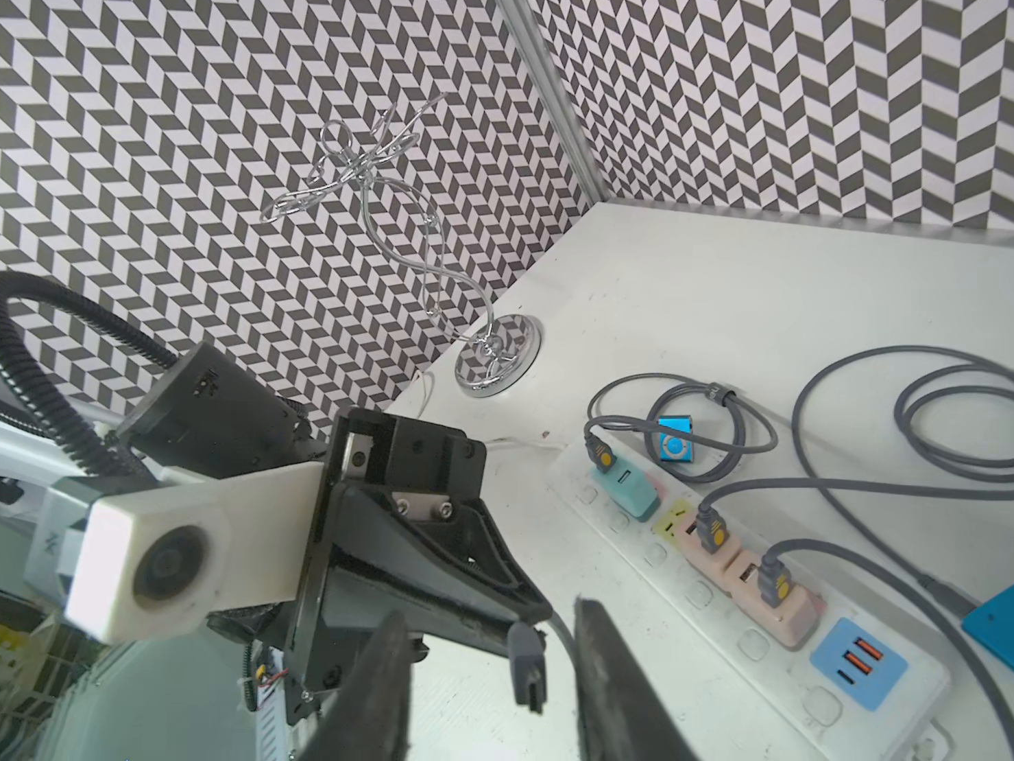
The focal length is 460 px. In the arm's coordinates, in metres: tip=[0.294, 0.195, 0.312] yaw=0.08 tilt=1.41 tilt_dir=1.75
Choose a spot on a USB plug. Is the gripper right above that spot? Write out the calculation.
USB plug: pixel (525, 657)
Spot straight below the gripper: (541, 686)
Offset right in the picture ≈ -0.003 m
Offset up in the picture ≈ 0.005 m
Picture right, in the arm's axes = (cos(yaw), sin(yaw)) = (cos(0.08), sin(0.08)) = (0.997, 0.080)
Picture up, in the arm's axes = (-sin(yaw), cos(yaw)) = (-0.080, 0.997)
Move = offset right × picture right + offset up × picture up = -0.003 × (0.997, 0.080) + 0.005 × (-0.080, 0.997) = (-0.003, 0.005) m
New position = tip + move = (0.294, 0.195) + (-0.003, 0.005) = (0.291, 0.200) m
Distance to move = √((-0.003)² + 0.005²) = 0.006 m
Lined up (within 0.02 m)? 0.006 < 0.02, so yes
